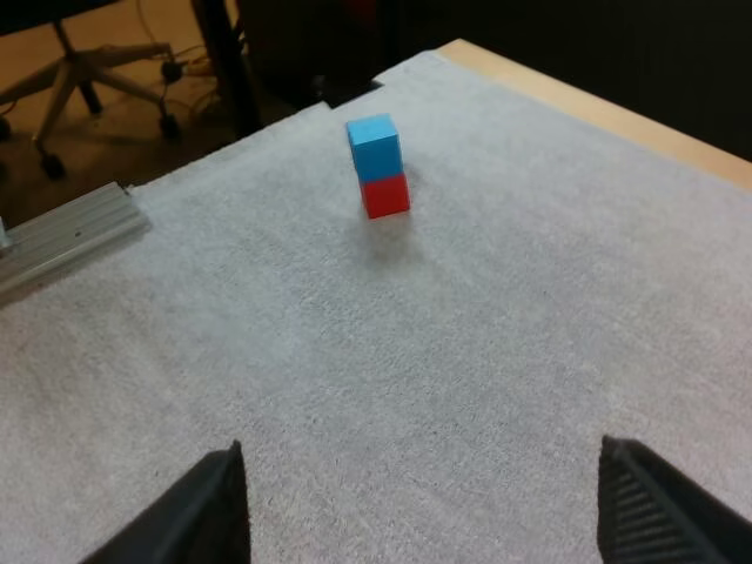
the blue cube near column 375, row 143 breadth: 39 millimeters
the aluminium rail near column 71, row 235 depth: 667 millimeters
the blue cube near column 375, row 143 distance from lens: 595 millimeters
